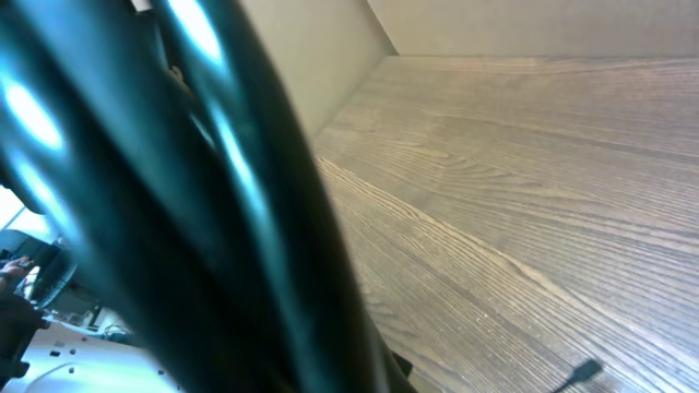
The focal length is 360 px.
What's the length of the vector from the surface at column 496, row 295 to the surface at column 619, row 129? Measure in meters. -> 0.293 m.
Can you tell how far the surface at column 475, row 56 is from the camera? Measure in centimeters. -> 79.8 cm.
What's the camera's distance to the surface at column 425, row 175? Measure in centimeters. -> 67.3 cm.
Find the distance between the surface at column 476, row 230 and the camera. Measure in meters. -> 0.537 m.
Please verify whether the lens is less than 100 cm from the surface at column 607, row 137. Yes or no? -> Yes.
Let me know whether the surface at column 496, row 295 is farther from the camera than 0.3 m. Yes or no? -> Yes.
